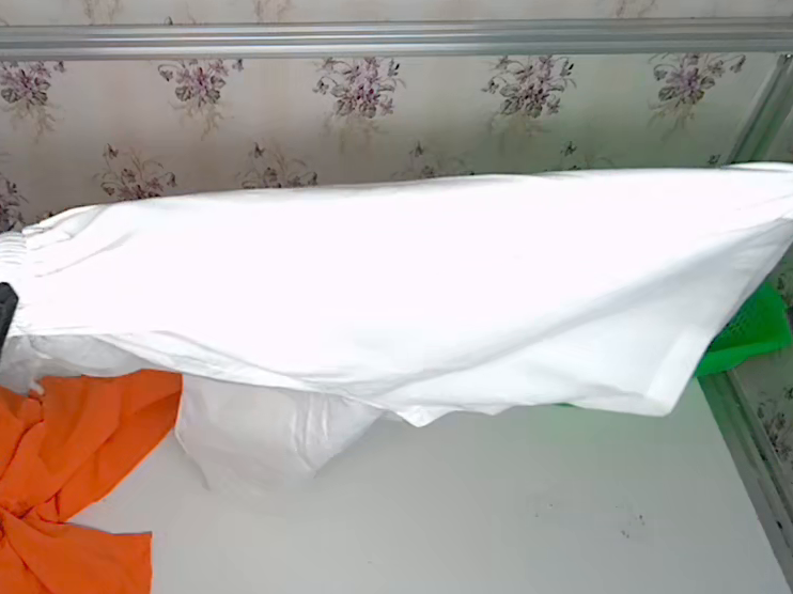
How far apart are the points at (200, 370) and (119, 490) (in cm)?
43.9
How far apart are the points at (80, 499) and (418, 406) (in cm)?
48.2
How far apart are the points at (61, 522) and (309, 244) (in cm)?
62.9
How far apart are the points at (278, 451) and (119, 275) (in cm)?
35.7
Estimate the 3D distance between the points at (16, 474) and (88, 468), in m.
0.08
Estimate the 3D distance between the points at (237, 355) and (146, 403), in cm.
48.5
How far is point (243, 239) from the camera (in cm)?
45.8
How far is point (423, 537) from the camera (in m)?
0.92
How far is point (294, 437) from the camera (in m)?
0.75
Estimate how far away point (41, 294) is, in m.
0.46
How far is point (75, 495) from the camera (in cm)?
94.6
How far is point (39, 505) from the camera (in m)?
0.93
